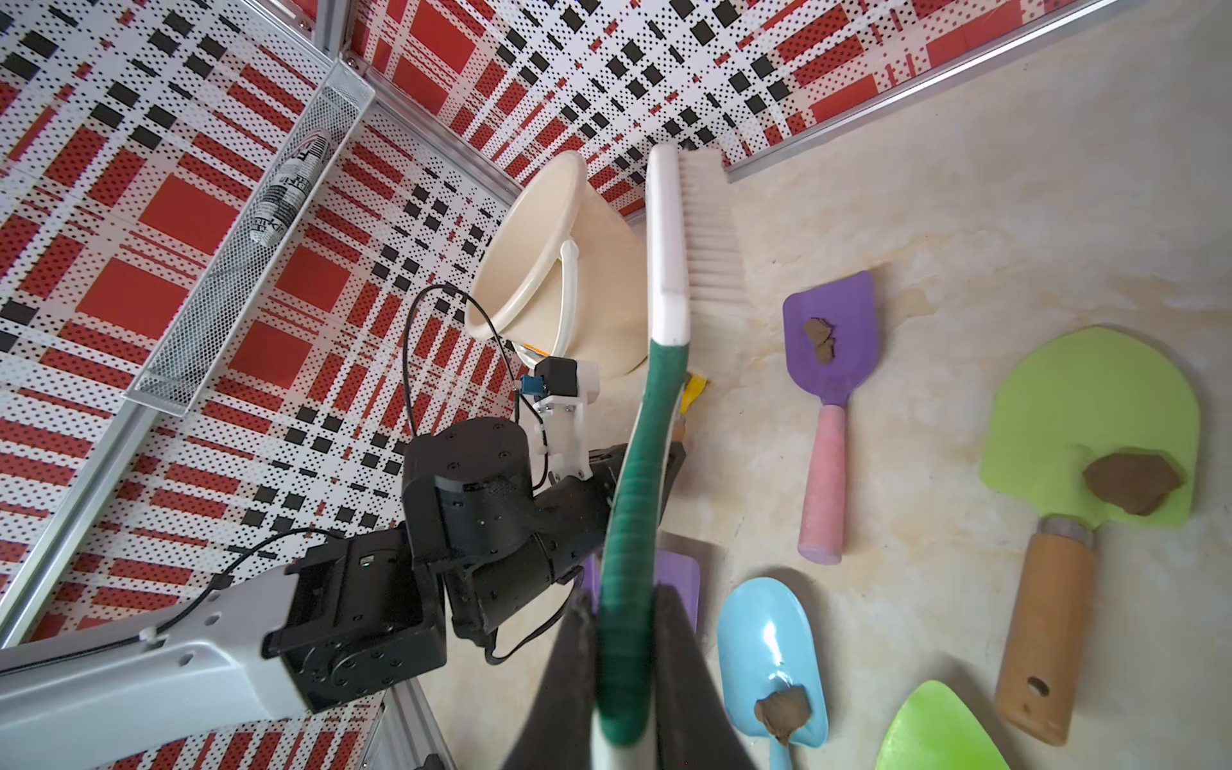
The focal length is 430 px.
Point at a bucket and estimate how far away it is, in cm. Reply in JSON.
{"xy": [558, 287], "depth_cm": 41.0}
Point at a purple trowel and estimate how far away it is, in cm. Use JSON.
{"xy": [828, 314], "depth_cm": 34.9}
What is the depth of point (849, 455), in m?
0.307
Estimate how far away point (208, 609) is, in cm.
23.8
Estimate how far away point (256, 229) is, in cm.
51.2
